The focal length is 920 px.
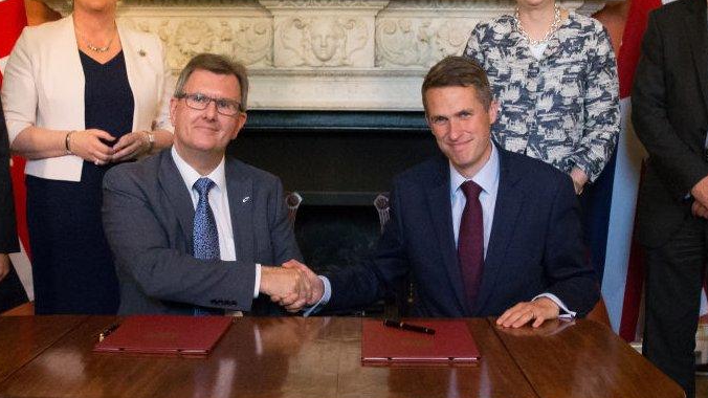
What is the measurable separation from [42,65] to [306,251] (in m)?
1.88

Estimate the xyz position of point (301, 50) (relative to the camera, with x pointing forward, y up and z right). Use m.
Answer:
(4.11, 0.66, -0.24)

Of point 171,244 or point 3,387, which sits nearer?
point 3,387

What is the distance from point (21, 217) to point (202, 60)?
2064 millimetres

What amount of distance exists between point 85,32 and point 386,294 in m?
1.35

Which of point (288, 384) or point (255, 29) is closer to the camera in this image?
point (288, 384)

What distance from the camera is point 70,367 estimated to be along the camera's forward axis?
1.67 metres

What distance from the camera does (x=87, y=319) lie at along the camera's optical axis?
2.06 meters

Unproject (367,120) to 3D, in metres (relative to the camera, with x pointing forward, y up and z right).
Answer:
(4.18, 0.35, 0.06)

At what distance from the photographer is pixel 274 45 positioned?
412 centimetres

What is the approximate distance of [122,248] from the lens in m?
2.24

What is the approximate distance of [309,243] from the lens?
4504 millimetres

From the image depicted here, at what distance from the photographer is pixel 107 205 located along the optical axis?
231cm

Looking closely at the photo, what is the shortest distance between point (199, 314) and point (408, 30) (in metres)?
2.29

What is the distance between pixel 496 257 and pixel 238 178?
701mm

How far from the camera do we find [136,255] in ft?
7.23

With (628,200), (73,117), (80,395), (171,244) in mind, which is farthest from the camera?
(628,200)

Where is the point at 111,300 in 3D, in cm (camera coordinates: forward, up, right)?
(298, -33, -79)

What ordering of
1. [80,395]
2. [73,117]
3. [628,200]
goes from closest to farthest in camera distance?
[80,395] < [73,117] < [628,200]

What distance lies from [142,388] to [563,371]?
0.75 m

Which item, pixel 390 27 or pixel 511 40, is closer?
pixel 511 40

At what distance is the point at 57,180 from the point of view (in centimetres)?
292

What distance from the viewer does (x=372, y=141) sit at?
14.3 feet
